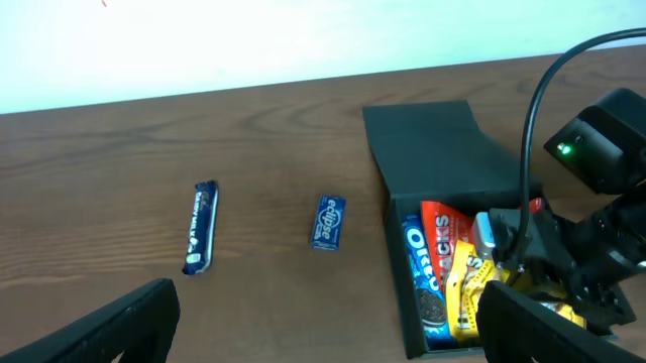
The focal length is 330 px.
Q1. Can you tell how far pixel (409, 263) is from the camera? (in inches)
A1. Around 14.8 in.

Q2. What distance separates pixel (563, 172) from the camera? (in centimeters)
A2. Around 53.0 cm.

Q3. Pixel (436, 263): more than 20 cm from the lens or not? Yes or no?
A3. Yes.

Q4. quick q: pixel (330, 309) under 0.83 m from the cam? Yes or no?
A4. Yes.

